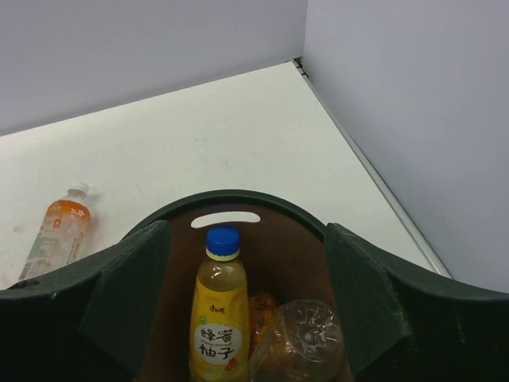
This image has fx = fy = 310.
If this photo were turned upside down, which would then appear higher in it: the yellow-labelled bottle at (219,314) or the white cap at (80,186)?
Answer:
The yellow-labelled bottle.
If I'm looking into the lens and want the yellow-labelled bottle at (219,314) moved next to the white cap at (80,186), do I move it to my left or right?
Answer:
Right.
Assuming grippers parked at each side edge of the image and the closer one picks things up, will the left gripper pick up the white cap at (80,186)?
Answer:
Yes.
